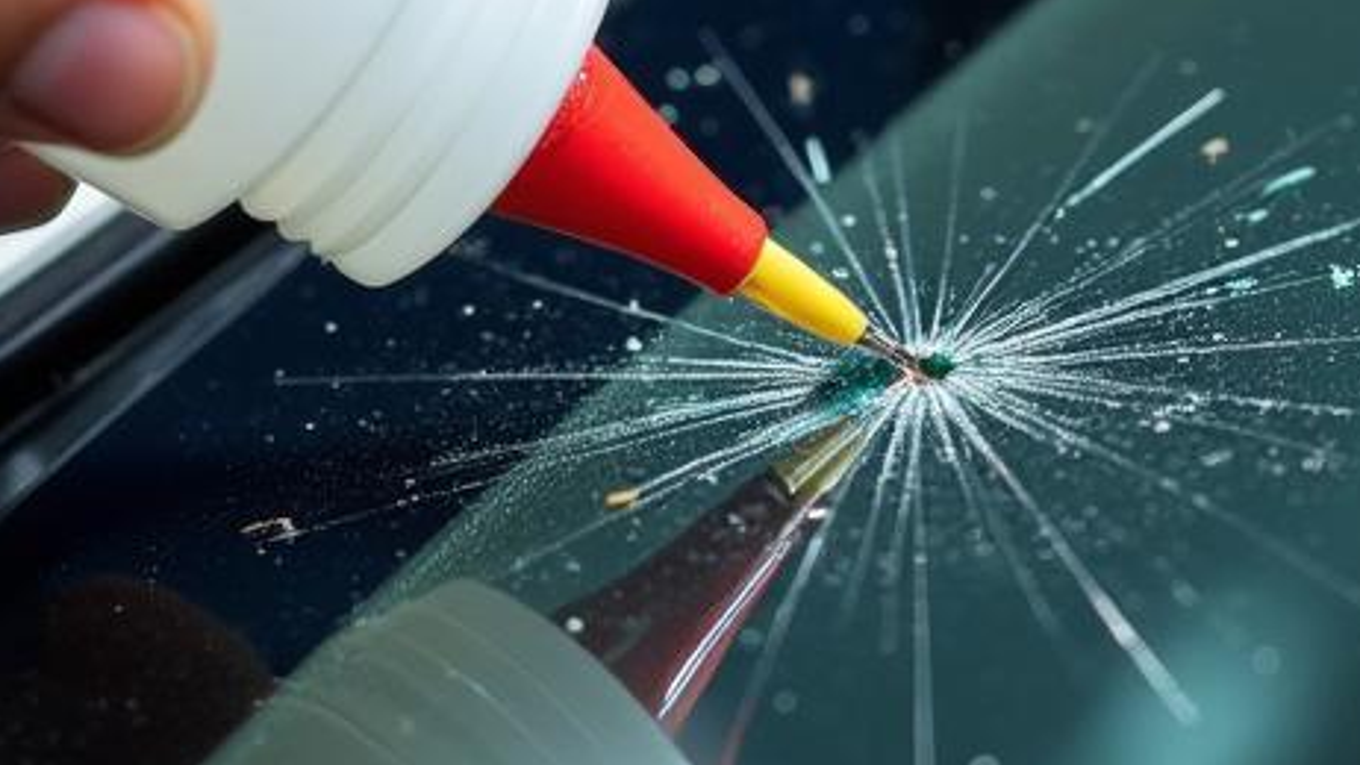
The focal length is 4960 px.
From one end to the other, the resin applicator seen at x=669, y=210 is roughly 2.8 centimetres.
